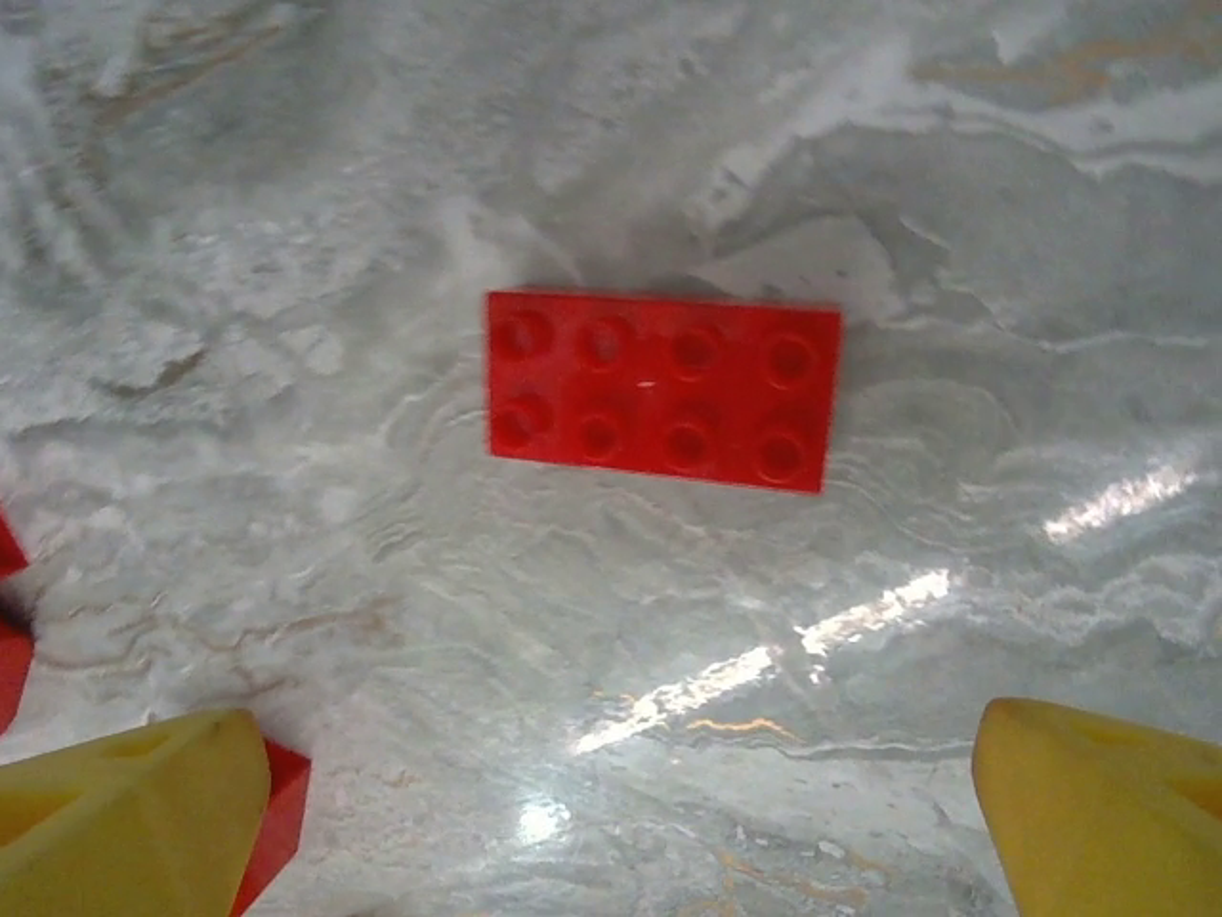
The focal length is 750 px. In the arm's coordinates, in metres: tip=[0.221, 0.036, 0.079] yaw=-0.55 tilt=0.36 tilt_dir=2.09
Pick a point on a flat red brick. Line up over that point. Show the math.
Flat red brick: pixel (659, 388)
Spot straight below the gripper: (721, 540)
Error right in the image ≈ -0.009 m
Error up in the image ≈ 0.036 m
Image right, in the arm's axes = (cos(yaw), sin(yaw)) = (cos(-0.55), sin(-0.55)) = (0.853, -0.523)
Image up, in the arm's axes = (-sin(yaw), cos(yaw)) = (0.523, 0.853)
Move = error right × image right + error up × image up = -0.009 × (0.853, -0.523) + 0.036 × (0.523, 0.853) = (0.011, 0.035) m
Target = tip + move = (0.221, 0.036) + (0.011, 0.035) = (0.232, 0.071) m
Distance to move = √(0.011² + 0.035²) = 0.037 m
Lined up already (within 0.02 m)? 0.037 ≥ 0.02, so no
